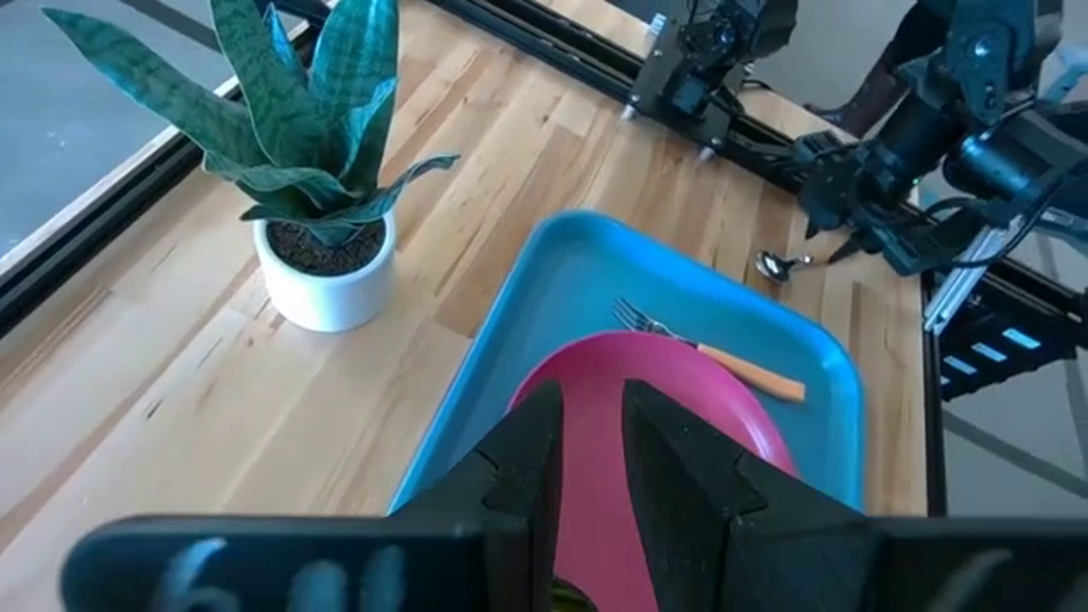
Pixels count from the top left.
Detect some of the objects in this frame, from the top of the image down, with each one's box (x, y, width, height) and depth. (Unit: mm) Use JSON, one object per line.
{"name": "potted snake plant", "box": [44, 0, 413, 332], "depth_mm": 321}
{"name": "blue tray", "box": [391, 211, 474, 299], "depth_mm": 517}
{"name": "fork with wooden handle", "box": [614, 298, 192, 105], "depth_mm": 520}
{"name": "pink plate", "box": [515, 332, 281, 280], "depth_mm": 410}

